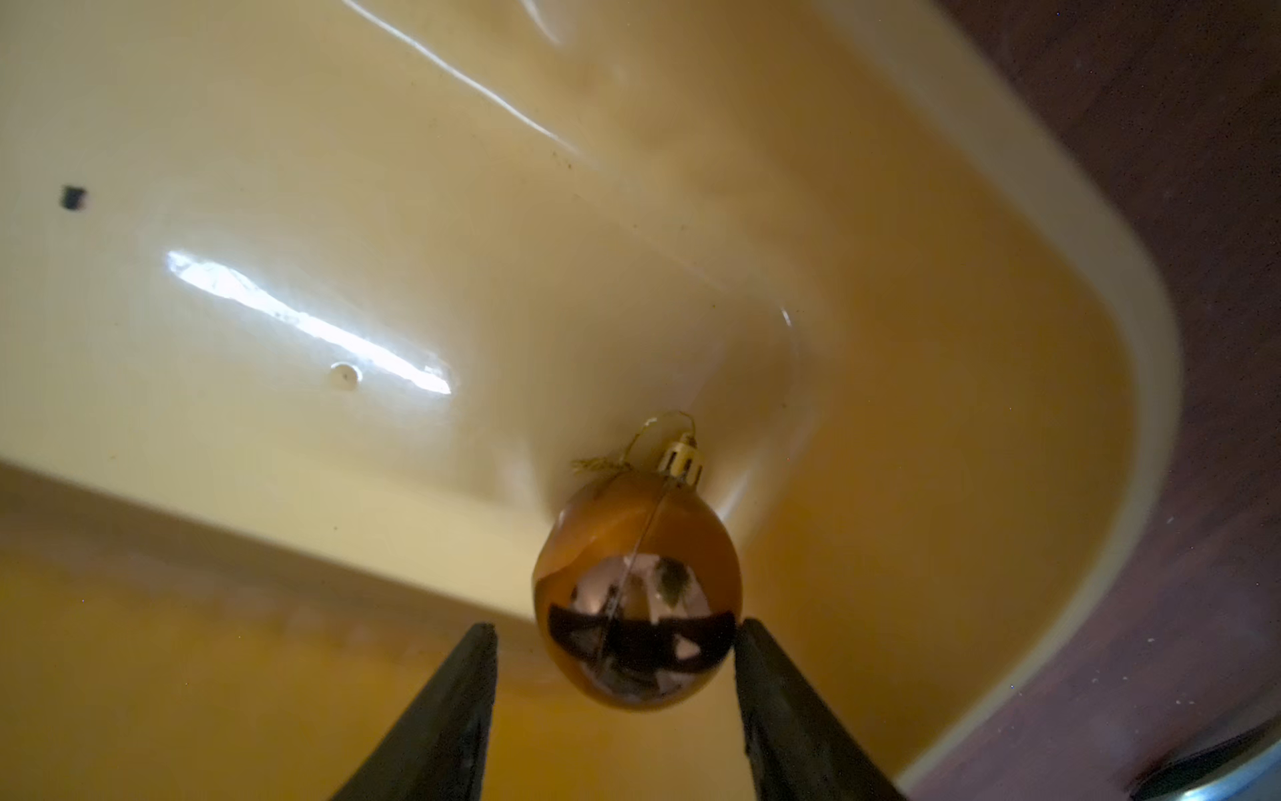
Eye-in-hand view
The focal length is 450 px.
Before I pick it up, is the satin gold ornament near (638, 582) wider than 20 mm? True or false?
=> True.
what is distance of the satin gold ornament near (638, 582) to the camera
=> About 0.088 m.
